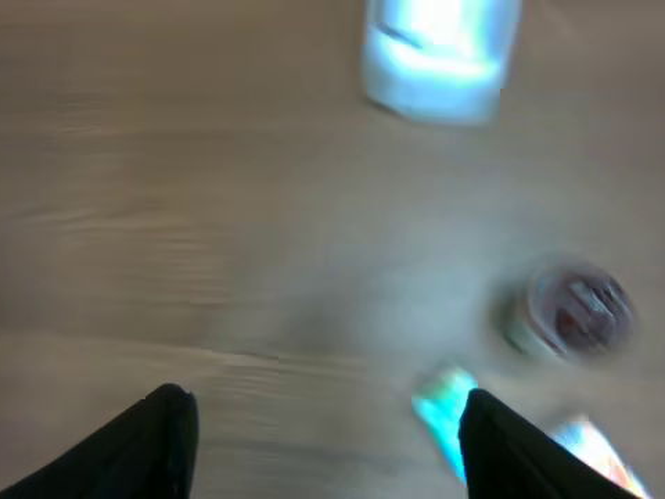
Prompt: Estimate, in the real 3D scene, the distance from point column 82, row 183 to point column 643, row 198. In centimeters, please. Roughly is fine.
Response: 54 cm

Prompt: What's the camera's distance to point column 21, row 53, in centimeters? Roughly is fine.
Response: 49 cm

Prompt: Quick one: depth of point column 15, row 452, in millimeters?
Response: 391 mm

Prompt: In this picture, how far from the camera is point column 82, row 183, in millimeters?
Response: 448 mm

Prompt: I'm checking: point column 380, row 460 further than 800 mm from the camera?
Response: no

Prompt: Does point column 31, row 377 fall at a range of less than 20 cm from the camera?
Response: no

